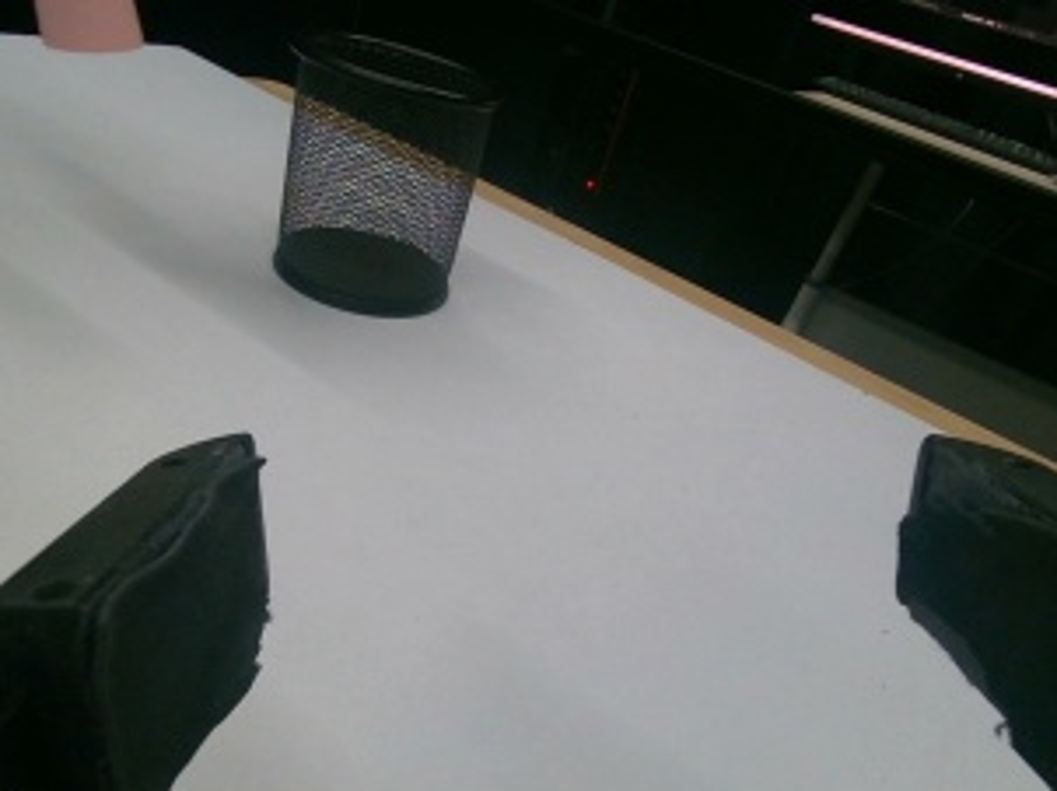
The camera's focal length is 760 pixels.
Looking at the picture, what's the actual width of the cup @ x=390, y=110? 7.5 centimetres
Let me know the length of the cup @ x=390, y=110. 12.6 centimetres
